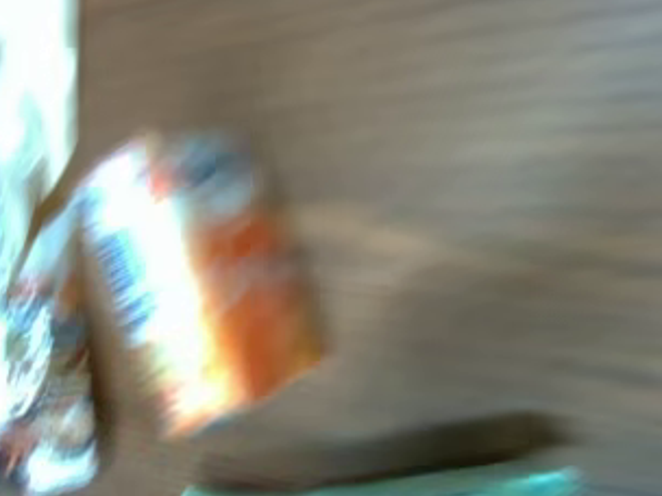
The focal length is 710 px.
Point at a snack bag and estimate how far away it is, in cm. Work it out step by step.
Pixel: (188, 242)
Edge pixels: (150, 137), (249, 404)
Apparent size = √((249 − 150)² + (404 − 137)²) = 285 px
Real size ≈ 7.2 cm
Distance = focal length × real size / apparent size = 710 × 7.2 / 285 = 17.9 cm
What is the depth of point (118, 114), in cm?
23.8
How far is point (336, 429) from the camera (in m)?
0.227
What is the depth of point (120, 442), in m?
0.256
